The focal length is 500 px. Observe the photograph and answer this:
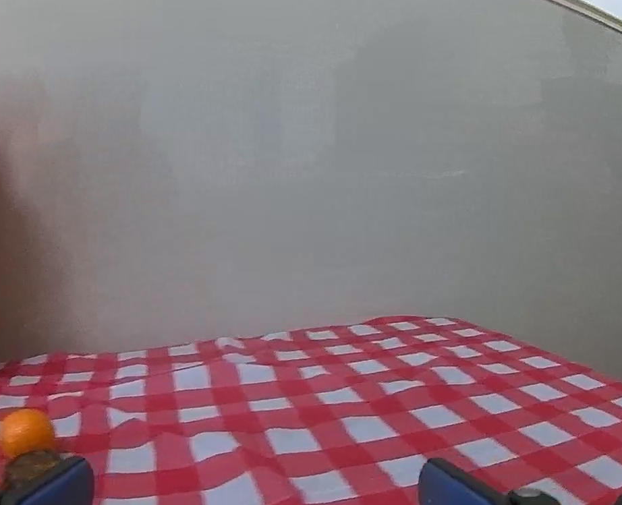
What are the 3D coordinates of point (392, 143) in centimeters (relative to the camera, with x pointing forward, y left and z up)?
(64.9, -10.8, 14.5)

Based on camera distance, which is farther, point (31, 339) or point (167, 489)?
point (31, 339)

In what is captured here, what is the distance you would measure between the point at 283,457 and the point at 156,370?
8.37 inches

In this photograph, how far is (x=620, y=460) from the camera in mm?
258

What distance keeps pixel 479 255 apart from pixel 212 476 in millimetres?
547

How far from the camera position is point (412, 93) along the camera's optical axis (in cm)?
65.5

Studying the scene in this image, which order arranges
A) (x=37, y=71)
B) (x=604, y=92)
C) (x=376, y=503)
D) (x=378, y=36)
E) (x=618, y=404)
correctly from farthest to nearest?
(x=604, y=92) > (x=378, y=36) > (x=37, y=71) > (x=618, y=404) > (x=376, y=503)

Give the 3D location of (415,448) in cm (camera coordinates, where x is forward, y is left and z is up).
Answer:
(30.1, -6.9, -12.4)

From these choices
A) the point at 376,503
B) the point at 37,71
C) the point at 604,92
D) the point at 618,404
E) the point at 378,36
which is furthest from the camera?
the point at 604,92

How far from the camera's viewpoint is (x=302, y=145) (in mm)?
610

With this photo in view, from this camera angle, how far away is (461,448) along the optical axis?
29.8 cm

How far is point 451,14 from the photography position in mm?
673

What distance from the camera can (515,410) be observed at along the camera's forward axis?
348 millimetres

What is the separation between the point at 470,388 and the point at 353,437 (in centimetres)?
13.7

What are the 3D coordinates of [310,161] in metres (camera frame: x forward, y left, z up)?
(0.615, -0.001, 0.113)

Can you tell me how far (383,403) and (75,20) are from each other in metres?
0.542

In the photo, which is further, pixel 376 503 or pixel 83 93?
pixel 83 93

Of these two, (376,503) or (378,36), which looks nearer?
(376,503)

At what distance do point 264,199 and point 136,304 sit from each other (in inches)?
7.67

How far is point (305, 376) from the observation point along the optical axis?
0.439 m

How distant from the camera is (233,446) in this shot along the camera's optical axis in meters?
0.294

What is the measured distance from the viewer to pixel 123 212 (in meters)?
0.546

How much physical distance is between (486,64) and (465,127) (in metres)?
0.118
